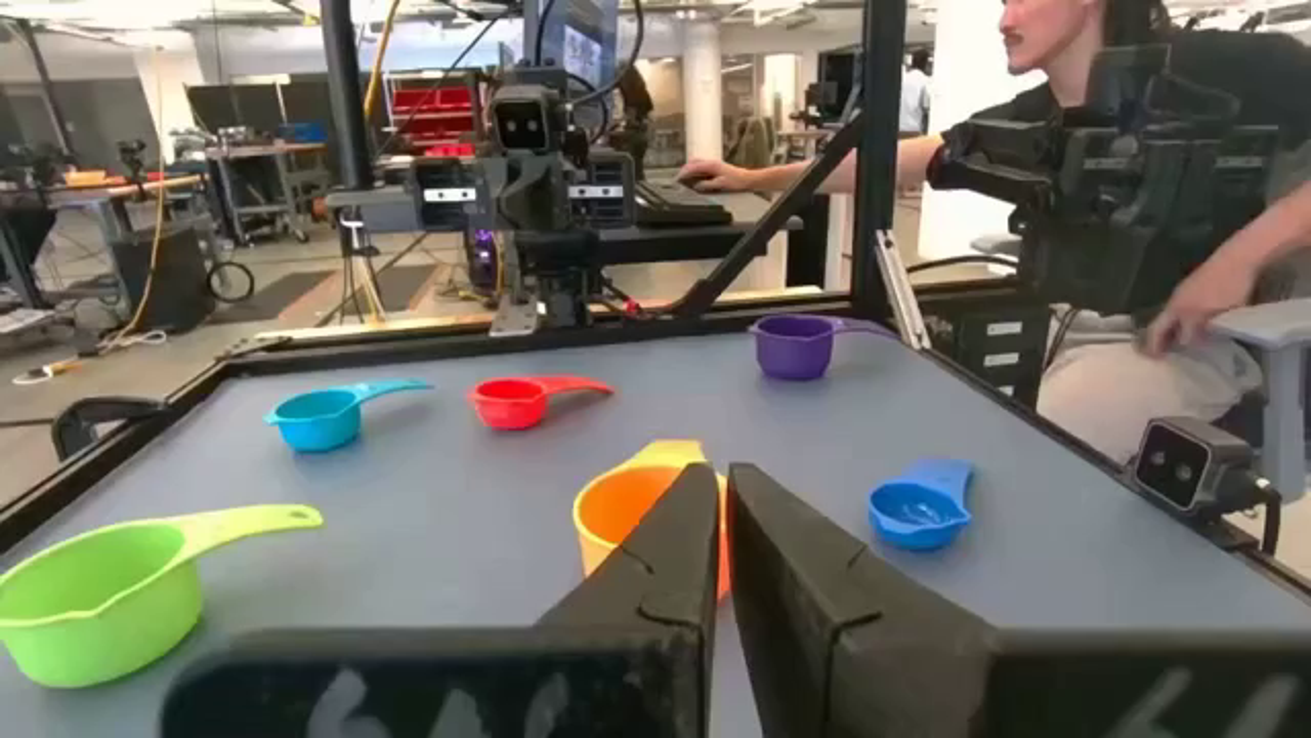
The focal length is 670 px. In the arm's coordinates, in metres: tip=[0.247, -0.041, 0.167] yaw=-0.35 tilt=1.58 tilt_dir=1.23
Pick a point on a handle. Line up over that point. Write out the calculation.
Handle: pixel (212, 529)
Where the gripper would land: below the picture
Error right in the picture ≈ -0.256 m
Error up in the picture ≈ 0.203 m
Picture right, in the arm's axes = (cos(yaw), sin(yaw)) = (cos(-0.35), sin(-0.35)) = (0.939, -0.343)
Picture up, in the arm's axes = (-sin(yaw), cos(yaw)) = (0.343, 0.939)
Move = error right × picture right + error up × picture up = -0.256 × (0.939, -0.343) + 0.203 × (0.343, 0.939) = (-0.171, 0.278) m
Target = tip + move = (0.247, -0.041) + (-0.171, 0.278) = (0.076, 0.237) m
Distance to move = √((-0.171)² + 0.278²) = 0.326 m
Lined up before moving (within 0.02 m)? 0.326 ≥ 0.02, so no
